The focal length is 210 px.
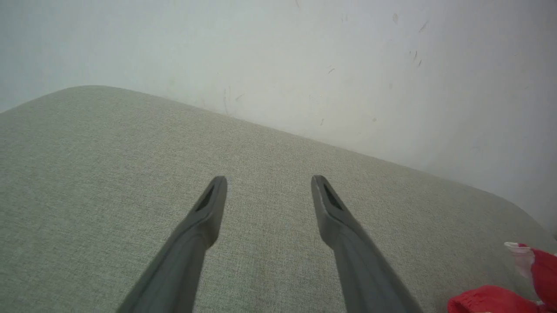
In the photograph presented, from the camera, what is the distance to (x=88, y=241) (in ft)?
0.581

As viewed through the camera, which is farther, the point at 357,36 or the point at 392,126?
the point at 392,126

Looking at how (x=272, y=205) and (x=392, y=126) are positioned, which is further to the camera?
(x=392, y=126)

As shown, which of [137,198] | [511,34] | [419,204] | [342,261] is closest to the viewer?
[342,261]

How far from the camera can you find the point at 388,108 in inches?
20.83

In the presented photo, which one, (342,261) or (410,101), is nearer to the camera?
(342,261)

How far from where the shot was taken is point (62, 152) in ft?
0.807

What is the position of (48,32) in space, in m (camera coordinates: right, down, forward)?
(-0.575, -0.298, 0.507)

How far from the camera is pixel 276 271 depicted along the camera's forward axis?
7.67 inches

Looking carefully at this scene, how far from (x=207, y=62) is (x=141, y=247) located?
1.471 feet

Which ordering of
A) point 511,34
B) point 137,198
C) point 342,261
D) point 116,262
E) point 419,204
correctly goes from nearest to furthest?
point 342,261, point 116,262, point 137,198, point 419,204, point 511,34

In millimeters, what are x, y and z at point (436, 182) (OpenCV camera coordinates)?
(329, 67, 435)

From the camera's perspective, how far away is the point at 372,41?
0.451 m

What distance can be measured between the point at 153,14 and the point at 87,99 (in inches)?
9.54

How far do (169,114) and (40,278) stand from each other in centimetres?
28.3

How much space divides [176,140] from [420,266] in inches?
13.86

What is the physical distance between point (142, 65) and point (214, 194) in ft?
1.938

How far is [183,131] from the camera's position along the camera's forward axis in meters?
0.339

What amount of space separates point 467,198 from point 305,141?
0.341 metres

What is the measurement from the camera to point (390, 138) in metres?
0.574

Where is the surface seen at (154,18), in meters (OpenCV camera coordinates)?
(-0.274, -0.295, 0.471)

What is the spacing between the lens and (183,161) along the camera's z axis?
0.913ft

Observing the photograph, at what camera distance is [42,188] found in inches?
8.00
